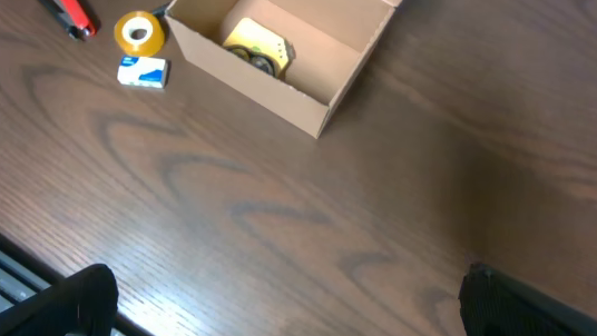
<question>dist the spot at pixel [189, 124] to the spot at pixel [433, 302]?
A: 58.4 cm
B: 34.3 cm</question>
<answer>B</answer>
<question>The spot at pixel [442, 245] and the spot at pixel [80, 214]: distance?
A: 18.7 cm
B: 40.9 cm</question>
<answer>B</answer>
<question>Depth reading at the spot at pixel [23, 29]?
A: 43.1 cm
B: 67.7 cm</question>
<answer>A</answer>
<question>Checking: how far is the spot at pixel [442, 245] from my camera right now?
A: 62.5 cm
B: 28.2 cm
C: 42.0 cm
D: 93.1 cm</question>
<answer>C</answer>
